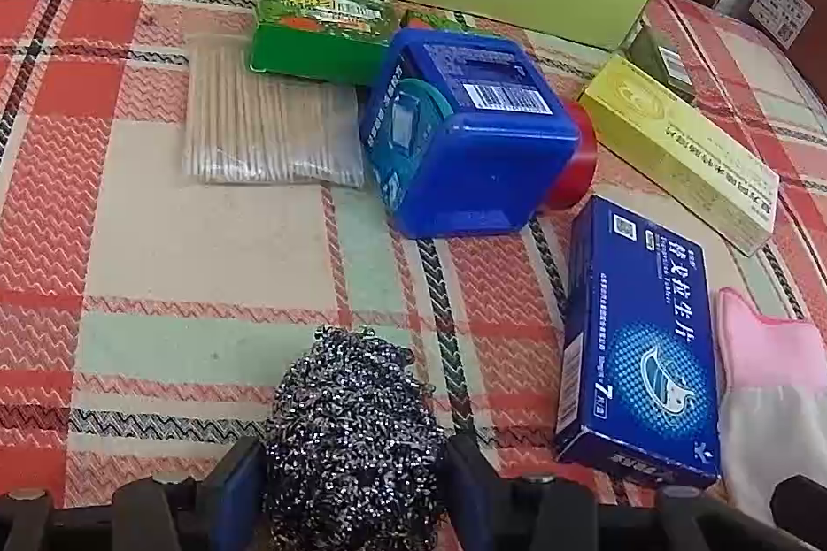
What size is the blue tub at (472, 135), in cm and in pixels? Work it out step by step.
Real span ≈ 7.2 cm
Edge pixels: (470, 33), (470, 235)
Span in pixels = 235 - 33 = 202 px
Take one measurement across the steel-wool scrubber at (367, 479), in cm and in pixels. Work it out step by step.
Real span ≈ 3.5 cm
Edge pixels: (266, 479), (439, 479)
Span in pixels = 439 - 266 = 173 px
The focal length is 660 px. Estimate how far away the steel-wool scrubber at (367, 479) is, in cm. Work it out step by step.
Depth = focal length × real span / span in pixels = 660 × 3.5 / 173 = 13.4 cm
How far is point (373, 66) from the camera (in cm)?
24.8
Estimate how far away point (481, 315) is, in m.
0.22
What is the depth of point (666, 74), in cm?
33.4
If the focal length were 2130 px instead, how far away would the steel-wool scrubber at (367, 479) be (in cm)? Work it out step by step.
Depth = focal length × real span / span in pixels = 2130 × 3.5 / 173 = 43.1 cm
